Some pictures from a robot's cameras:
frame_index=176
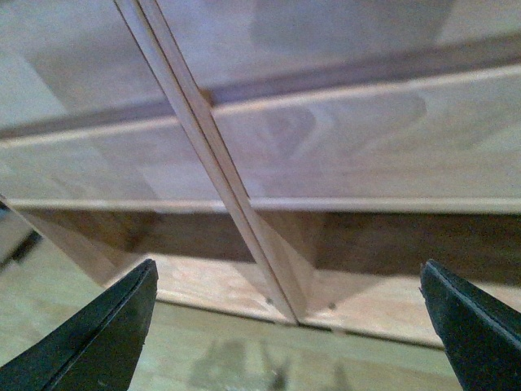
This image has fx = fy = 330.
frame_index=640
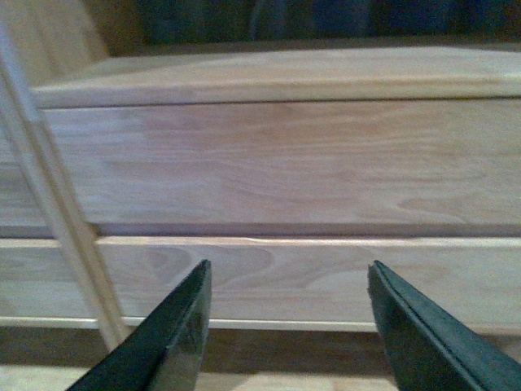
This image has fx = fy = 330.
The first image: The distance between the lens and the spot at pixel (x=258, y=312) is 28 inches.
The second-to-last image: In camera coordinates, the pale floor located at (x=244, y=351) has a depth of 28 inches.
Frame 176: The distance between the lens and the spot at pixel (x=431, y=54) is 9 inches.
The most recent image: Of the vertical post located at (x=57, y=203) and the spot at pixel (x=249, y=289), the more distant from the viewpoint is the spot at pixel (x=249, y=289).
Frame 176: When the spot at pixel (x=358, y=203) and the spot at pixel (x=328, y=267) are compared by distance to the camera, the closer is the spot at pixel (x=358, y=203).
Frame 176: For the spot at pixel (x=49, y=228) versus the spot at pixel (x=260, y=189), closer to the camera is the spot at pixel (x=260, y=189).
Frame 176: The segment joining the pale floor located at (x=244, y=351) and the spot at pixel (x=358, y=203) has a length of 19 inches.
